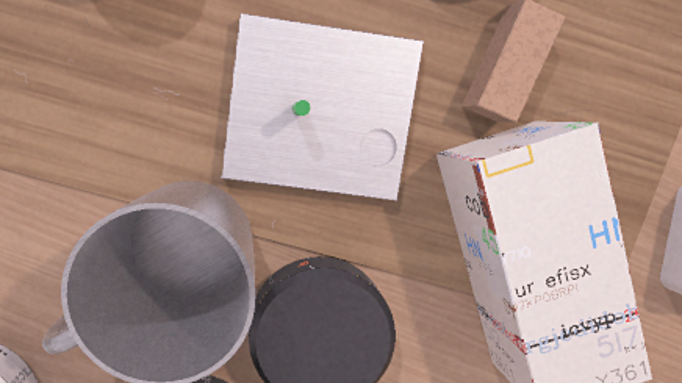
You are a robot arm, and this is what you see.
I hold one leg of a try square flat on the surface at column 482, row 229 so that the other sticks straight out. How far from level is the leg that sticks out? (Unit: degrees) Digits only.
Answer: 0
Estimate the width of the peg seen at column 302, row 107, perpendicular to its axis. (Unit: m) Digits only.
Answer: 0.008
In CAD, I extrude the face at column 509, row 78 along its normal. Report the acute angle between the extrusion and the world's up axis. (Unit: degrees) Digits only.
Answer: 0
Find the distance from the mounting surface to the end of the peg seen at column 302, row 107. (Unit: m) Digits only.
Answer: 0.031
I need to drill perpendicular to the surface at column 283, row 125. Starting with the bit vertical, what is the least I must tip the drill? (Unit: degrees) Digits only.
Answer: 0
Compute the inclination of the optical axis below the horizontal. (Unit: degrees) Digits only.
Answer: 79
